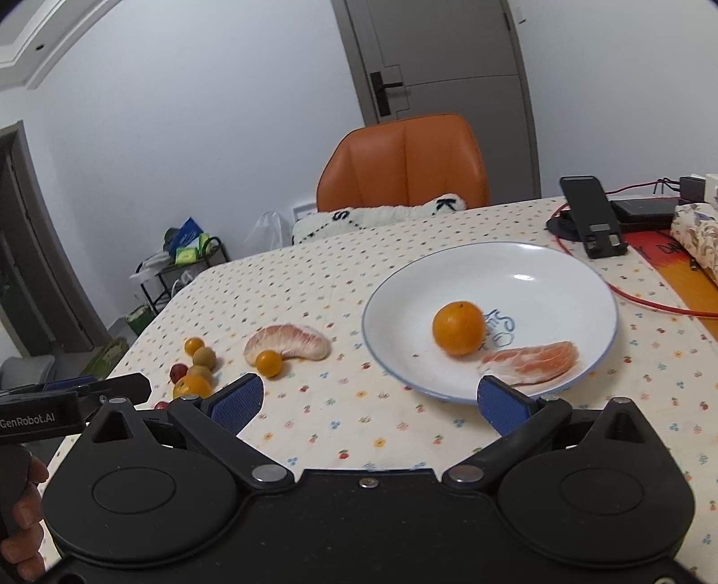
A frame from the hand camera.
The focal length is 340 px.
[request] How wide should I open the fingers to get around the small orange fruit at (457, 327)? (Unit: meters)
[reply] around 0.041 m
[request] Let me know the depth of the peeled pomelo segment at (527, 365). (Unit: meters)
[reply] around 0.196 m
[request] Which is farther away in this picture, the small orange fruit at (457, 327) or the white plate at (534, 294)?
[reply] the white plate
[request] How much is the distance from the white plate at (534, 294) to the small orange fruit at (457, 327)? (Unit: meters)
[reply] around 0.101 m
